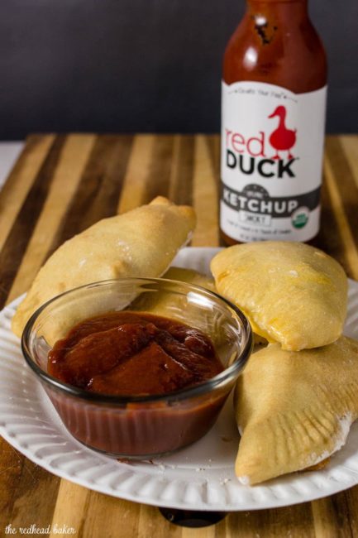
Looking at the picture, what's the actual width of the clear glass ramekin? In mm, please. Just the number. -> 89
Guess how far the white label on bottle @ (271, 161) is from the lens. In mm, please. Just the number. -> 592
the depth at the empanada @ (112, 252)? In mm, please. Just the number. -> 544
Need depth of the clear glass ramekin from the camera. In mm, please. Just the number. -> 456
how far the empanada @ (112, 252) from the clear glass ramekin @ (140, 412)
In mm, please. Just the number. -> 111
